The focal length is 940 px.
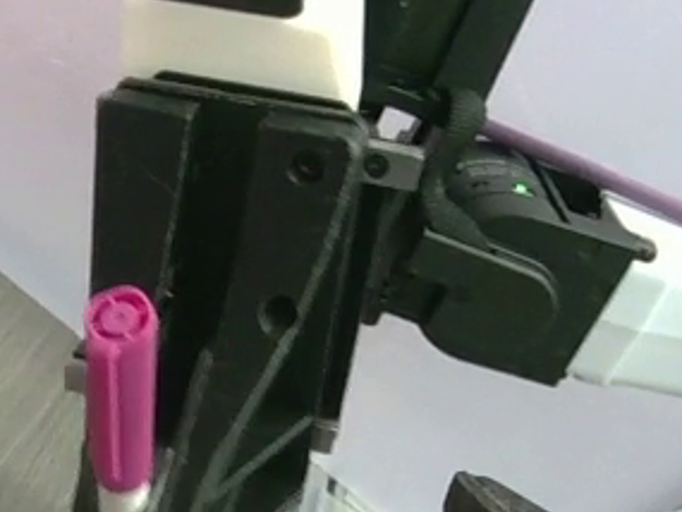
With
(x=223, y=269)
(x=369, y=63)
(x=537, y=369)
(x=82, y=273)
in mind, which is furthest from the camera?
(x=82, y=273)

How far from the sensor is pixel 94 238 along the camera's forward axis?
0.214m

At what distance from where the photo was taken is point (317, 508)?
73.1cm

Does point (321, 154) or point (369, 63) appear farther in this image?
point (369, 63)

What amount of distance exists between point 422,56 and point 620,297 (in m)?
0.103

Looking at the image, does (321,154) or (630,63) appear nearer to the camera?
(321,154)

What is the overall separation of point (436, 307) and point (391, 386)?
0.444 m

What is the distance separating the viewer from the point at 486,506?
12.6 centimetres

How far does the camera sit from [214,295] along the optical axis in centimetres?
22.9

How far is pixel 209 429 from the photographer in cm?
20.0

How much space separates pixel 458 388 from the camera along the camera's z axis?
0.741 meters

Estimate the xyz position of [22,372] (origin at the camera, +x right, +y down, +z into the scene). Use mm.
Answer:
(-211, 76, 599)

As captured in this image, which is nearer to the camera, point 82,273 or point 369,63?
point 369,63

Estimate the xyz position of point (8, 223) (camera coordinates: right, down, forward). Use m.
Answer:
(-0.253, -0.026, 0.697)

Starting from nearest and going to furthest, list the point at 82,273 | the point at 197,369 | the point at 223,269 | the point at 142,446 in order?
the point at 142,446, the point at 197,369, the point at 223,269, the point at 82,273

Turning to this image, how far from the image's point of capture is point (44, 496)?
0.529m

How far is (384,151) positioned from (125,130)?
0.060m

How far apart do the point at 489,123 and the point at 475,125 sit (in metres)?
0.060

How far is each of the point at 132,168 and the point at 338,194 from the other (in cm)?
4.7

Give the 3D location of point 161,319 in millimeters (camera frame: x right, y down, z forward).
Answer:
(-41, 14, 212)

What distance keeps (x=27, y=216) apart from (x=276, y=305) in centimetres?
53.3

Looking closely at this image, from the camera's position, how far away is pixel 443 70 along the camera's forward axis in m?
0.297

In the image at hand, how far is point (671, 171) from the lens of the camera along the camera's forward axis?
2.142 ft
